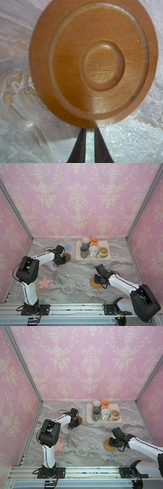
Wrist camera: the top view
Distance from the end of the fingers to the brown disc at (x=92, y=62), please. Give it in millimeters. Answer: Estimated at 67 millimeters.
